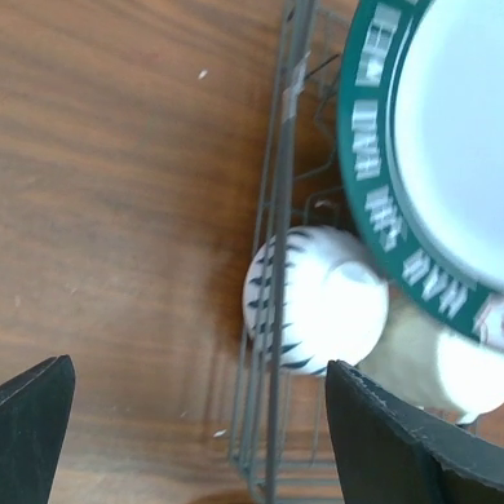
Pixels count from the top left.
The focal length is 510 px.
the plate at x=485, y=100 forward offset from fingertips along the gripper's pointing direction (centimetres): 12.6
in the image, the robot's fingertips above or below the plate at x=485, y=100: below
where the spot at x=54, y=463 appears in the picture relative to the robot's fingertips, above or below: below
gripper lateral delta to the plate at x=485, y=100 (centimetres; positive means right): 12.3
